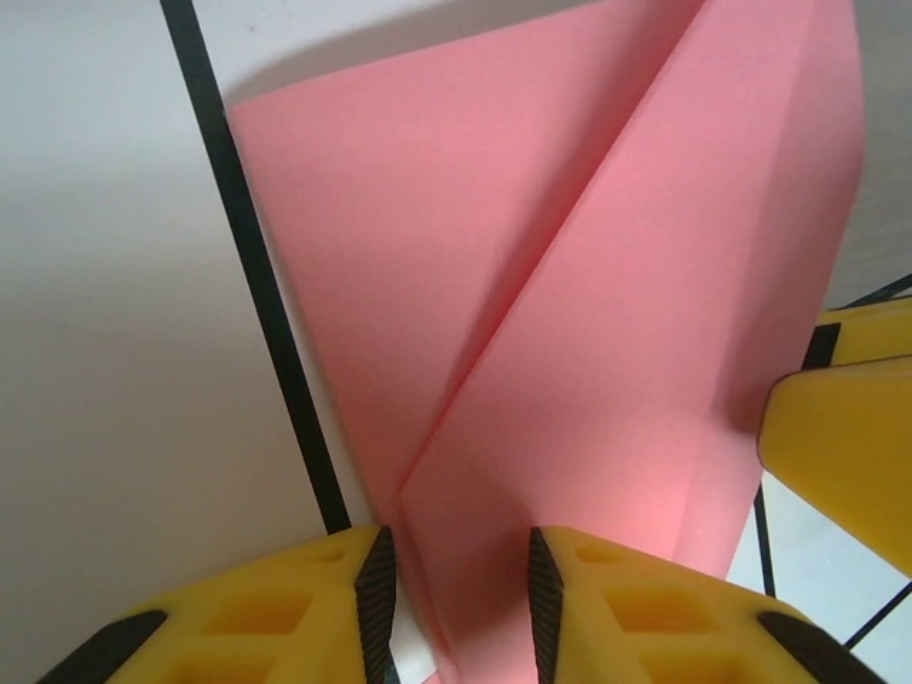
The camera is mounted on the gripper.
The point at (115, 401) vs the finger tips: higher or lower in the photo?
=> higher
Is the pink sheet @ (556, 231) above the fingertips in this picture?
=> yes
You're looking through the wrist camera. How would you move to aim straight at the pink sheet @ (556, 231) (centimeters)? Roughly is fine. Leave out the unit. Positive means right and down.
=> (2, -4)
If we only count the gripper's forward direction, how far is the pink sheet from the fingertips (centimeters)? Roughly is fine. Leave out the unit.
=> 4
